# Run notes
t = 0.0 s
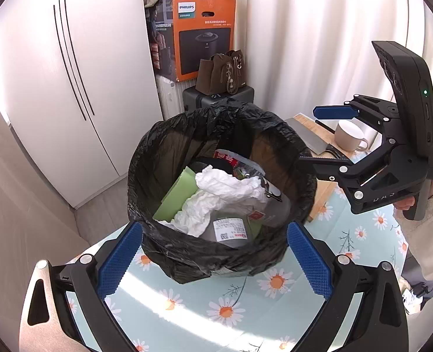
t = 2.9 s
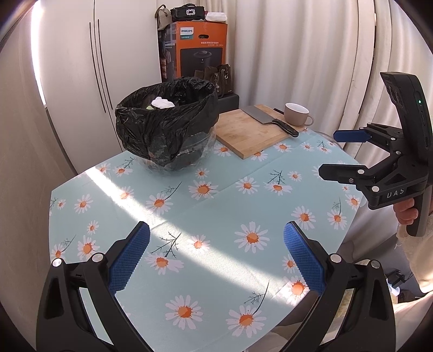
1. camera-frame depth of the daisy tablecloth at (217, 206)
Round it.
Approx. 35 cm
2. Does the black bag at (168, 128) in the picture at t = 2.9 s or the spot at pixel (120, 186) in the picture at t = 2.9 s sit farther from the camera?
The spot at pixel (120, 186) in the picture at t = 2.9 s
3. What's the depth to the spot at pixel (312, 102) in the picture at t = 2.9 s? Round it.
Approx. 80 cm
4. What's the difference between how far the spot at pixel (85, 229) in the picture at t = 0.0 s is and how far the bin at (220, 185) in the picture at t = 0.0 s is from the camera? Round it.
Approx. 84 cm
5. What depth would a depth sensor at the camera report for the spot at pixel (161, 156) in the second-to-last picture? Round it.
Approx. 29 cm
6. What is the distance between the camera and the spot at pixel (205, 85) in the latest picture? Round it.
Approx. 40 cm
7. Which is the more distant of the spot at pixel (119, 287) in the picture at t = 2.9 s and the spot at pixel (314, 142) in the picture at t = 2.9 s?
The spot at pixel (314, 142) in the picture at t = 2.9 s
